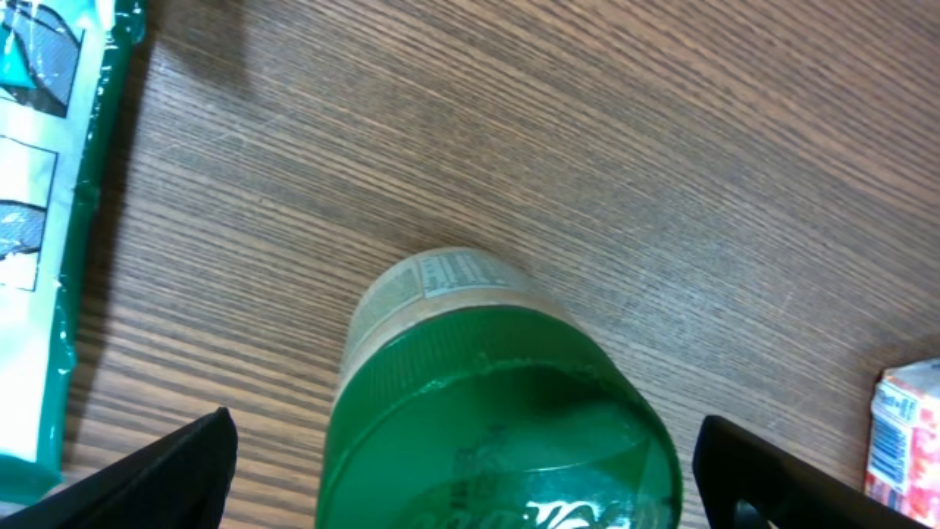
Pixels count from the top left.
Relative to where the gripper currently aims, the green-lidded jar lies 5 millimeters to the right and 15 millimeters up.
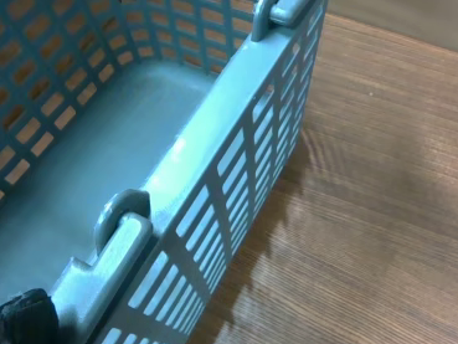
Relative to where the gripper currently aims, the grey plastic lattice basket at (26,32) lies 213 millimeters to the left and 25 millimeters up.
